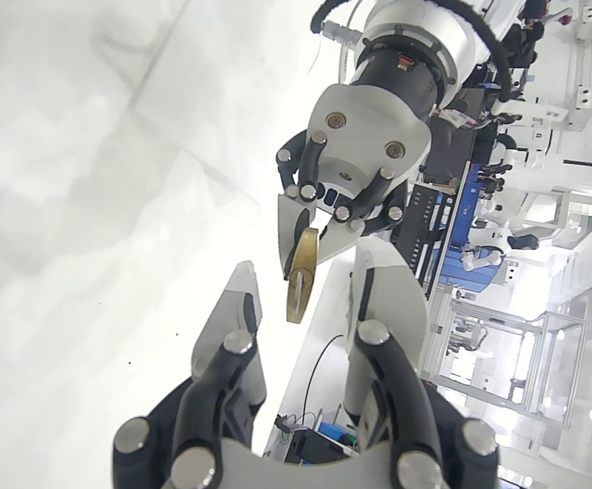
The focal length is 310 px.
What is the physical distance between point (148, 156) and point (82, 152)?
5.5 centimetres

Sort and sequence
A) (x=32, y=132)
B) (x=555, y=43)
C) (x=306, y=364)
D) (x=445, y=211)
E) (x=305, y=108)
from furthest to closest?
(x=555, y=43) → (x=445, y=211) → (x=306, y=364) → (x=305, y=108) → (x=32, y=132)

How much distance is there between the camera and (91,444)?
0.265 metres

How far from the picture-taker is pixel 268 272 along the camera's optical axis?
1.526ft

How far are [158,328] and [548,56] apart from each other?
7394mm

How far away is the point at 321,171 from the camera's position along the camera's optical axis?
0.192 m

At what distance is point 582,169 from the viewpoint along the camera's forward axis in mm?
4850

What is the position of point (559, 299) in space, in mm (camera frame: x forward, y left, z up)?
(5138, -4686, -967)

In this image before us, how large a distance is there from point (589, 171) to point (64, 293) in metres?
6.902

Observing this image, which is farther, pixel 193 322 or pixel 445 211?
pixel 445 211

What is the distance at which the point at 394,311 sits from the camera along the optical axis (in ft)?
0.311

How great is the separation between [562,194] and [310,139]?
668.0 cm

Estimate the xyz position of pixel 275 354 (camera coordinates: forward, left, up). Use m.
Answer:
(0.530, 0.033, -0.196)

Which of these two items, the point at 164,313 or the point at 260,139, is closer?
the point at 164,313

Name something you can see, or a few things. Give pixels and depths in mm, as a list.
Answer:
- brass padlock (301,274): 150 mm

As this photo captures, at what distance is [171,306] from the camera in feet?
1.056

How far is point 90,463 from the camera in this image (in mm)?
267

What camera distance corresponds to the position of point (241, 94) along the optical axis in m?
0.350
